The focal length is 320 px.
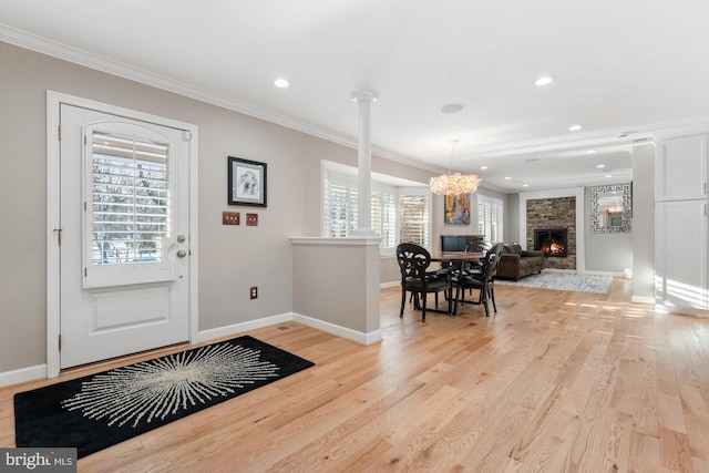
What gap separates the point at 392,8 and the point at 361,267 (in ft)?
6.67

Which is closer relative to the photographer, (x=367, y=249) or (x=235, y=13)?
(x=235, y=13)

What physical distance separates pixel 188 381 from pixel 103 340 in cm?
94

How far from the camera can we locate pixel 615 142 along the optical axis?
4746 millimetres

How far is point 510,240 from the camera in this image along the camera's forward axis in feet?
32.3

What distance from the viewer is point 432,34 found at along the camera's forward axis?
7.34ft

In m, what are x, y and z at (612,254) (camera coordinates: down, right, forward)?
(0.45, 6.57, 8.08)

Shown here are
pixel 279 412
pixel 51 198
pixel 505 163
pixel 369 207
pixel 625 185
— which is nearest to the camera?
pixel 279 412

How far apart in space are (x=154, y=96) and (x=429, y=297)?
451cm

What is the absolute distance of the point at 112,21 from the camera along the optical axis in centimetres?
211

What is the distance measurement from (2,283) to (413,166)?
5.59m

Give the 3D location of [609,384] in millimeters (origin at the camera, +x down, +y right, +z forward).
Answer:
(1032, 1774, 2199)

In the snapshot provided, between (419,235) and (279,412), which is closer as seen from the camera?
(279,412)

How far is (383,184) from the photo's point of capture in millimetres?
6277

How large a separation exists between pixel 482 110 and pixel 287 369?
133 inches

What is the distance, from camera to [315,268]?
3551 mm

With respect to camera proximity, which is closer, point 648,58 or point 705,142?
point 648,58

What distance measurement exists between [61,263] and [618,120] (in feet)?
19.3

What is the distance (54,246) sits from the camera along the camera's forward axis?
236cm

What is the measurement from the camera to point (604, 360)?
262 centimetres

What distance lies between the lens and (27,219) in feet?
7.43

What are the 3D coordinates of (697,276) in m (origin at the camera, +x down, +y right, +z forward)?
(0.51, 4.41, 4.07)

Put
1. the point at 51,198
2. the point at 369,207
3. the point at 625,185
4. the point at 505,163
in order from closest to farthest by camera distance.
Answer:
1. the point at 51,198
2. the point at 369,207
3. the point at 505,163
4. the point at 625,185
